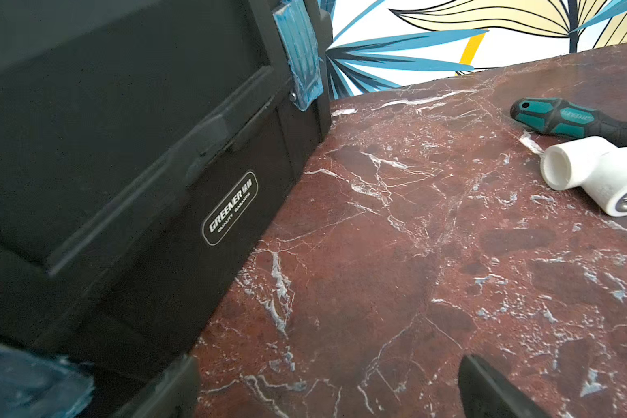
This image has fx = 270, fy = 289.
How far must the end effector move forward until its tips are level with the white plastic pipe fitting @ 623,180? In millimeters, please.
112
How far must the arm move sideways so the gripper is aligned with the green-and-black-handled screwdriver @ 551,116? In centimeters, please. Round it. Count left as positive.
-21
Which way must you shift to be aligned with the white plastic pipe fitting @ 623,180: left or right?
right
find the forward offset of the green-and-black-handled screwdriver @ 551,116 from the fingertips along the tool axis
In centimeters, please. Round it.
20
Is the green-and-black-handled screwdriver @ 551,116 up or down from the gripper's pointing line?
up
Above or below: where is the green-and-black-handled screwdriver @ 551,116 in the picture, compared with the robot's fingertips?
above
